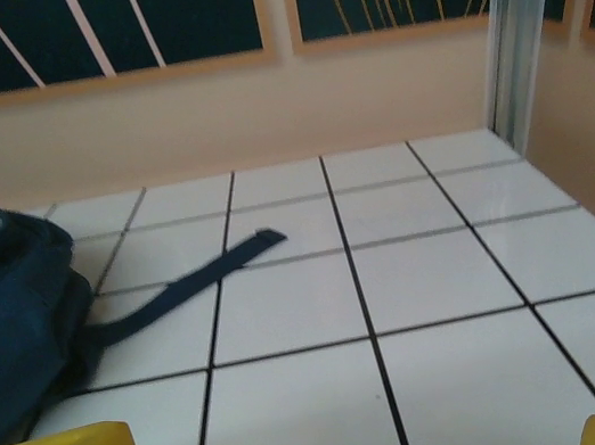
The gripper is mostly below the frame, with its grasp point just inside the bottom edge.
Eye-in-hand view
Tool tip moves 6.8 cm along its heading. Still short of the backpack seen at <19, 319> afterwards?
Yes.
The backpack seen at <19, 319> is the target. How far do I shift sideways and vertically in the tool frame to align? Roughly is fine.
Left 0.17 m, down 0.05 m.
